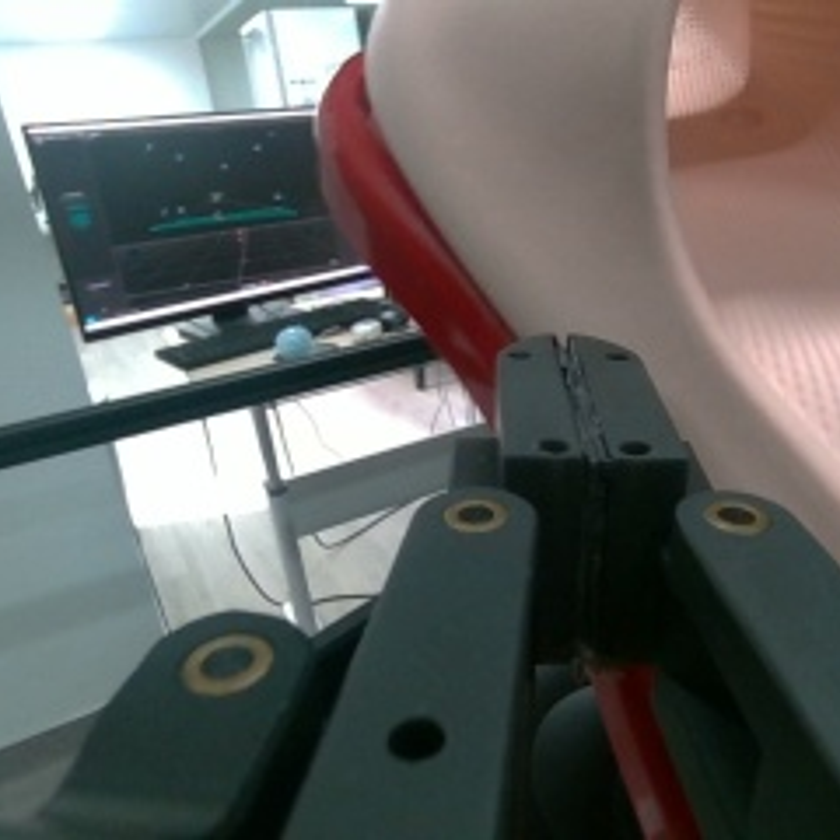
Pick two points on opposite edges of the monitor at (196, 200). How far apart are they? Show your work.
Actual span ≈ 35.8 cm
Edge pixels: (187, 118), (210, 316)
Apparent span = √((210 − 187)² + (316 − 118)²) = 199 px
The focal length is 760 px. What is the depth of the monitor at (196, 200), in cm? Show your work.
Distance from the camera = focal length × actual span ÷ apparent span = 760 × 35.8 ÷ 199 = 136.7 cm
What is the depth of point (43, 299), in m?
1.272
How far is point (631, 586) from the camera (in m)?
0.088
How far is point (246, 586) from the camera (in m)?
1.971
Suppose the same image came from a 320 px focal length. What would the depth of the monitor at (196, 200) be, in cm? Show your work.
Distance from the camera = focal length × actual span ÷ apparent span = 320 × 35.8 ÷ 199 = 57.6 cm
